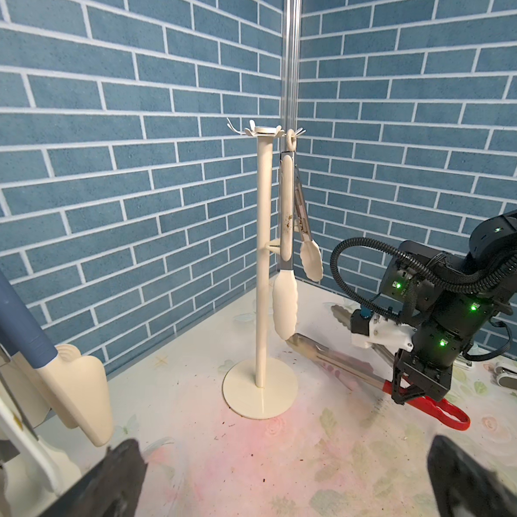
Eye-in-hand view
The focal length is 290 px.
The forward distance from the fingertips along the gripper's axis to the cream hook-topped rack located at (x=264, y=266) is 0.31 m.
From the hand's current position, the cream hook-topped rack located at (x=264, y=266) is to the left.
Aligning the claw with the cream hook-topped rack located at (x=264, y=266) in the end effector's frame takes 0.03 m left and 0.09 m down.
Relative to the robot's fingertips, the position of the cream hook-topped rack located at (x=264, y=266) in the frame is higher.
